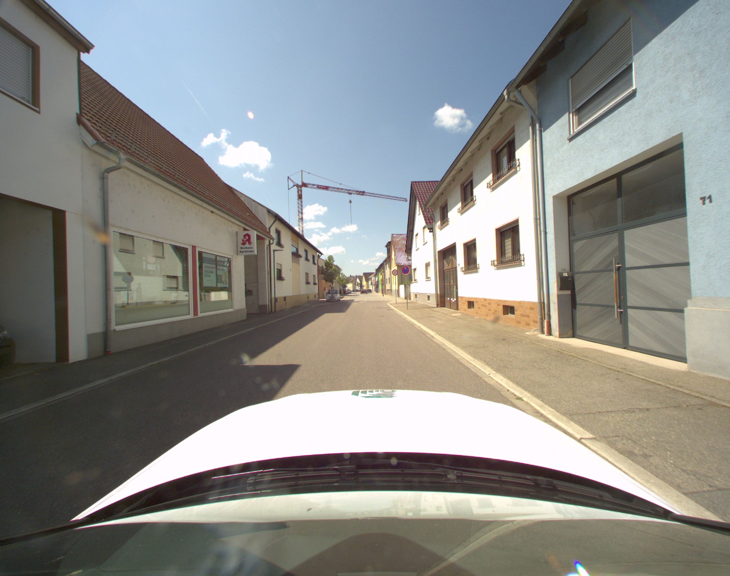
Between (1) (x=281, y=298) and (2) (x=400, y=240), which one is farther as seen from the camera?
(2) (x=400, y=240)

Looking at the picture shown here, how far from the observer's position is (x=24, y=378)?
5.01 m

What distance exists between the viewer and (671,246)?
4.58m

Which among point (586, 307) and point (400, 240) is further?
point (400, 240)

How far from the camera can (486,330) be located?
8.72 metres

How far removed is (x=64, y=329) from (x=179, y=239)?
4538mm

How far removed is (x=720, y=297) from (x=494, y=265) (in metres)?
6.23

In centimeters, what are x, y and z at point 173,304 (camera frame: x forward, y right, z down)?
(954, -688, 63)

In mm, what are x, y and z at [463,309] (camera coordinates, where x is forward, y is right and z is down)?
(13553, 4620, 1134)

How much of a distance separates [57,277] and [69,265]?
39 centimetres

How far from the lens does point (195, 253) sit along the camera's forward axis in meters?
10.8

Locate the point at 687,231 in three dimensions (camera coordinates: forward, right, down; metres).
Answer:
(4.12, 4.78, -0.82)

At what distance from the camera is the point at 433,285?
62.8ft

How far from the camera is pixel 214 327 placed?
38.6 ft

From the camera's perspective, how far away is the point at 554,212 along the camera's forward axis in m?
6.96

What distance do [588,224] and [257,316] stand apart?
15851 mm

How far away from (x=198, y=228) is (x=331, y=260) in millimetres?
21950

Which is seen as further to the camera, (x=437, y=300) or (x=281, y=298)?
(x=281, y=298)

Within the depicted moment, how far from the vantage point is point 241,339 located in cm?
922

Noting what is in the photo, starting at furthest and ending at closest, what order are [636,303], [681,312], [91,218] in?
1. [91,218]
2. [636,303]
3. [681,312]

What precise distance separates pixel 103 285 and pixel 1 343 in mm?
2287

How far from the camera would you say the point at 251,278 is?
18938mm

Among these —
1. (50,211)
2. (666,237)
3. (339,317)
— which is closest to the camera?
(666,237)
